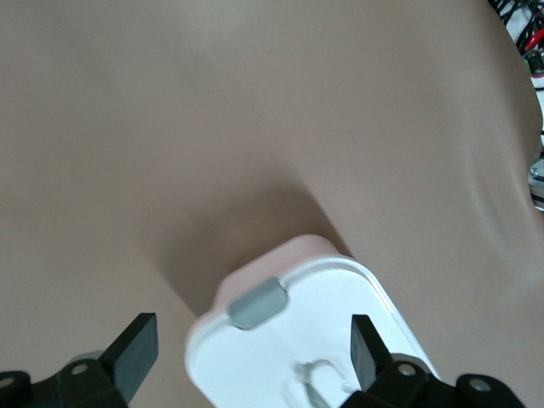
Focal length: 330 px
Query: So if I just push forward from here, do I pass within 1.8 inches of the lid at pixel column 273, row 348? (Y/N)
Result: N
Query: how far till the fingertips are even with the lid
Result: around 7.5 inches
